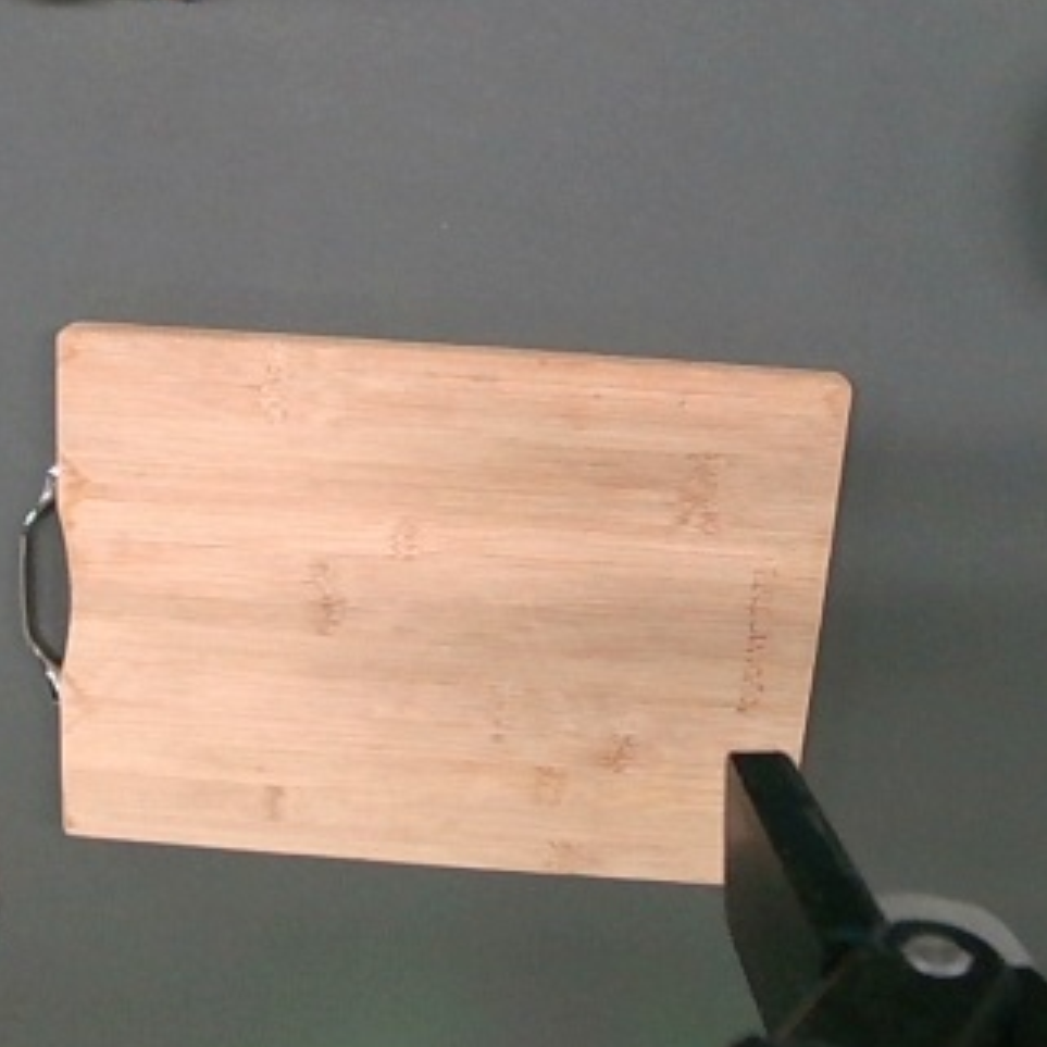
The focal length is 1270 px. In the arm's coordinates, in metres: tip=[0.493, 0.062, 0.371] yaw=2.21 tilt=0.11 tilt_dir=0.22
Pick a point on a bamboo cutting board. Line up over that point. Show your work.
Bamboo cutting board: at (425, 605)
Where the gripper would land: (456, 336)
Error right in the image ≈ -0.016 m
Error up in the image ≈ -0.117 m
Image right, in the arm's axes = (cos(yaw), sin(yaw)) = (cos(2.21), sin(2.21)) = (-0.597, 0.803)
Image up, in the arm's axes = (-sin(yaw), cos(yaw)) = (-0.803, -0.597)
Move = error right × image right + error up × image up = -0.016 × (-0.597, 0.803) + (-0.117) × (-0.803, -0.597) = (0.104, 0.057) m
Target = tip + move = (0.493, 0.062) + (0.104, 0.057) = (0.597, 0.119) m
Distance to move = √(0.104² + 0.057²) = 0.119 m
Already lined up (within 0.02 m)? 0.119 ≥ 0.02, so no
